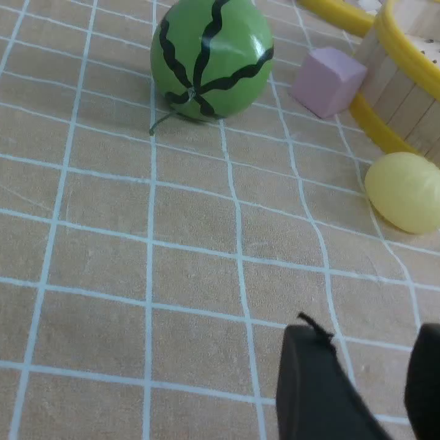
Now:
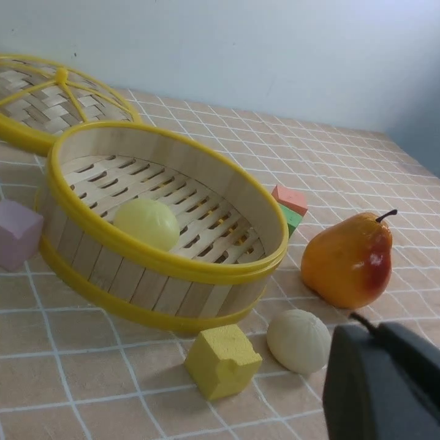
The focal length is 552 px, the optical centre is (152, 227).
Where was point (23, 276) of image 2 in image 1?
[333, 126]
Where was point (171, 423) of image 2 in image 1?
out of view
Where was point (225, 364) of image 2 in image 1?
out of view
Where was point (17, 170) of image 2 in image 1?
[326, 40]
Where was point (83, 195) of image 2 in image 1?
hidden
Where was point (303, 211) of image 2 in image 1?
out of view
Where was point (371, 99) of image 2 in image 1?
out of view
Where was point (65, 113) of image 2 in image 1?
out of view
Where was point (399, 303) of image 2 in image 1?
out of view
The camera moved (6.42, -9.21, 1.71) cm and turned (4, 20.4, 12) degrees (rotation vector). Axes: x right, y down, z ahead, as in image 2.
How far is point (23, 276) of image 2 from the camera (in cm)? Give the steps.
Same point in image 1: (333, 126)
Lens distortion: small
Without the rotation = (333, 126) rotated by (-4, -20.4, -12) degrees = (111, 156)
Disparity in y = 156 - 276 = -120 px
Pixels from centre = 156 - 227 = -71 px
Depth = (focal length * move down - pixels from centre * move ahead) / disparity = (552 * (-9.21) - (-71) * 1.71) / (-120) = (-5083.92 - (-121.41)) / (-120) = -4962.51 / (-120) = 41.4 cm
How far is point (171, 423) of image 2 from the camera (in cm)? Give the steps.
Same point in image 1: out of view, so can't triangulate
Depth by eye ~ 35.2 cm
